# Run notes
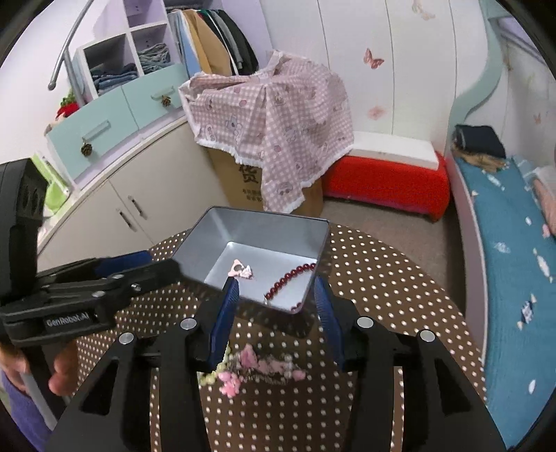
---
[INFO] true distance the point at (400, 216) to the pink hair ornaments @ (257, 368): 129.5 cm.
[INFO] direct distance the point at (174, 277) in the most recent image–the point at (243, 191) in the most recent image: 98.4 cm.
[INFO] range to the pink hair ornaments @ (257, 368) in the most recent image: 17.0 cm.
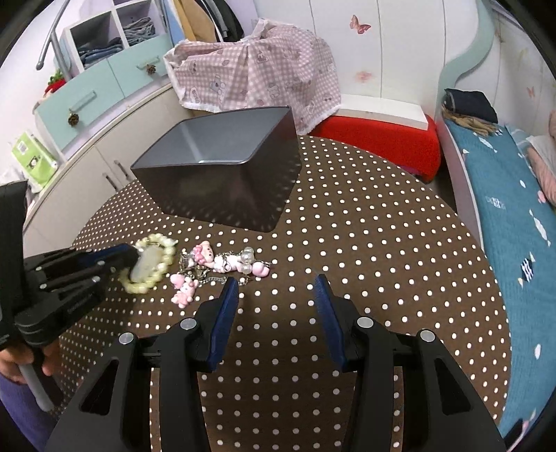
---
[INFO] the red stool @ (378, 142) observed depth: 99.6 cm.
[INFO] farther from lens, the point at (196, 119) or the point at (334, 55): The point at (334, 55).
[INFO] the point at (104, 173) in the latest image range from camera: 61.9 cm.
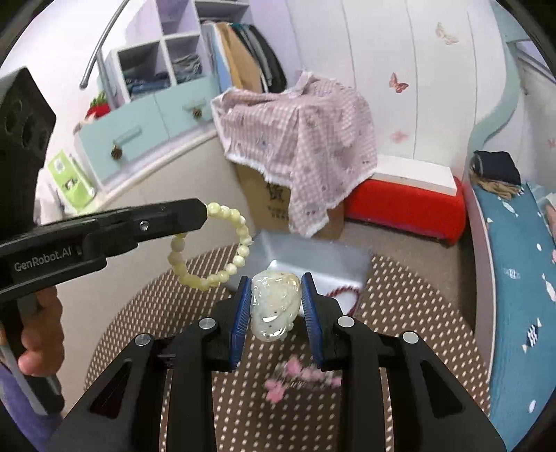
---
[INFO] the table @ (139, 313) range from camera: 28.9 cm.
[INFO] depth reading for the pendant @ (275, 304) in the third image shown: 11.5 cm.
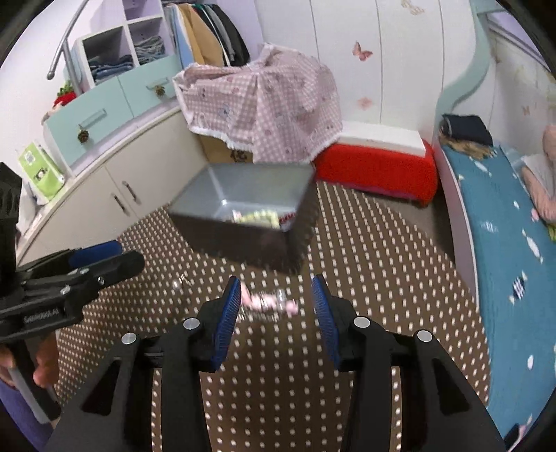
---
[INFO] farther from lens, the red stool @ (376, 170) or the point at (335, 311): The red stool @ (376, 170).
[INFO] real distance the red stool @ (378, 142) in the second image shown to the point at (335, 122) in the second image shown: 26.1 cm.
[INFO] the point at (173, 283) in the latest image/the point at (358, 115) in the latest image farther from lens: The point at (358, 115) in the latest image.
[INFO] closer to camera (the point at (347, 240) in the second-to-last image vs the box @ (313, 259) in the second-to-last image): The box @ (313, 259) in the second-to-last image.
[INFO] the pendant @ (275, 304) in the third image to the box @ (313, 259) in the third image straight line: 16.2 cm.
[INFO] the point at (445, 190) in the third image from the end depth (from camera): 98.6 cm.
